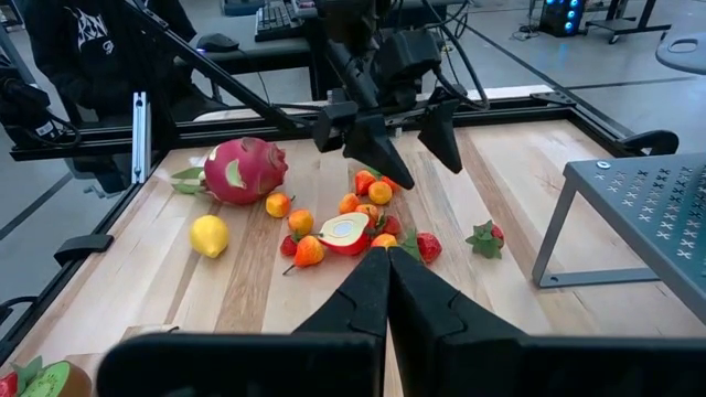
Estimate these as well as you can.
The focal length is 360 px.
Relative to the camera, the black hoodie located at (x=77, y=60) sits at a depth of 1057 millimeters.
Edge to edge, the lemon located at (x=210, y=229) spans 41 millimeters.
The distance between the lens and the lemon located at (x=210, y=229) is 403 millimeters.
